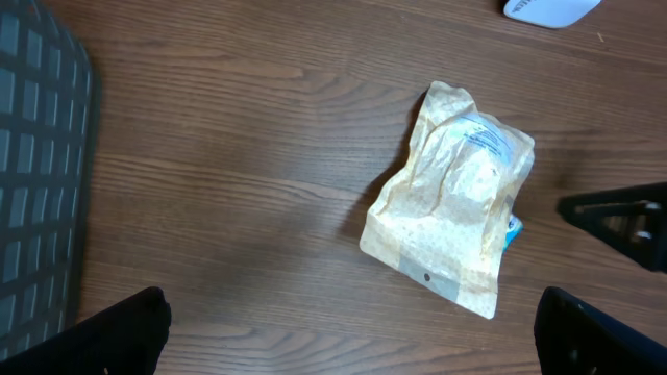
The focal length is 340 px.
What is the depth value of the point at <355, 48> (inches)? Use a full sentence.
The depth of the point at <355, 48> is 14.9 inches.
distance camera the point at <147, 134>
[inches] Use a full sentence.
Measured from the camera, the point at <147, 134> is 13.7 inches away.
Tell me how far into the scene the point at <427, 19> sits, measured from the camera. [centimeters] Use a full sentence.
Looking through the camera, the point at <427, 19> is about 39.0 centimeters away.
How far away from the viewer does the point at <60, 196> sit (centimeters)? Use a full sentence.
The point at <60, 196> lies at roughly 28.8 centimeters from the camera.
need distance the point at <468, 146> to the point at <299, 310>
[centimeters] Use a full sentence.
The distance separating the point at <468, 146> and the point at <299, 310> is roughly 25.2 centimeters.
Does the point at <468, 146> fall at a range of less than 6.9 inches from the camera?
No.
